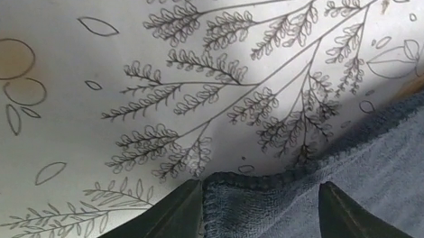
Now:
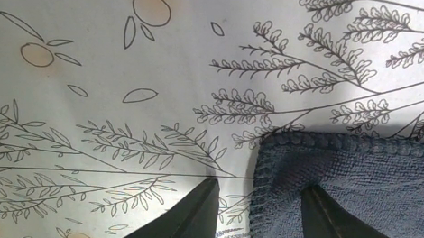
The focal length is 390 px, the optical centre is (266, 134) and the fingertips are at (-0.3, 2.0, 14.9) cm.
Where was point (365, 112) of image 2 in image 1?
[256, 104]
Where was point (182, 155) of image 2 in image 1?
[115, 210]
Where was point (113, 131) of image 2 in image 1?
[39, 215]
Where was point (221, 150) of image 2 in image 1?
[148, 189]
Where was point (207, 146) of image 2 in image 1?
[134, 192]
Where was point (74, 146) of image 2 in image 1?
out of view
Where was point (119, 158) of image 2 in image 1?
out of view
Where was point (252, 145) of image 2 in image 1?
[173, 174]
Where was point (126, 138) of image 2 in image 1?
[55, 217]
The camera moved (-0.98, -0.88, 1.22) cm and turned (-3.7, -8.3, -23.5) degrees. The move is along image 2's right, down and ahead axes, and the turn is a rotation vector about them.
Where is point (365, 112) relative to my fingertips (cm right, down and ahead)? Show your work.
In image 1: (256, 104)
Lens distortion: small
Without the rotation = (256, 104) rotated by (3.7, 8.3, 23.5) degrees = (330, 89)
Shift in x = 330 - 365 = -35 px
Pixels from centre = 330 - 266 = 64 px
Depth = (focal length * move right - pixels from centre * move ahead) / shift = (390 * (-0.98) - 64 * 1.22) / (-35) = (-382.2 - 78.08) / (-35) = -460.28 / (-35) = 13.2 cm
Right of the camera = (x - centre x) * depth / focal length = (365 - 266) * 13.2 / 390 = 3.4 cm
Down from the camera = (y - centre y) * depth / focal length = (112 - 134) * 13.2 / 390 = -0.7 cm
From the fingertips = (right, down, depth) - fingertips = (3.4, -0.7, 13.2) - (-0.3, 2.0, 14.9) = (3.7, -2.7, -1.7) cm
Is that point where the fingertips would close? no
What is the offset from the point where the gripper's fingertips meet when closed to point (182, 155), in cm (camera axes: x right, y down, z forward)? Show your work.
In image 1: (115, 210)
Lens distortion: small
Without the rotation = (115, 210) rotated by (3.7, 8.3, 23.5) degrees = (165, 130)
Shift in y = 130 - 155 = -25 px
Pixels from centre = 130 - 134 = -4 px
Depth = (focal length * move down - pixels from centre * move ahead) / shift = (390 * (-0.88) - (-4) * 1.22) / (-25) = (-343.2 - (-4.88)) / (-25) = -338.32 / (-25) = 13.5 cm
Right of the camera = (x - centre x) * depth / focal length = (182 - 266) * 13.5 / 390 = -2.9 cm
Down from the camera = (y - centre y) * depth / focal length = (155 - 134) * 13.5 / 390 = 0.7 cm
From the fingertips = (right, down, depth) - fingertips = (-2.9, 0.7, 13.5) - (-0.3, 2.0, 14.9) = (-2.6, -1.3, -1.4) cm
Is that point where the fingertips would close? no
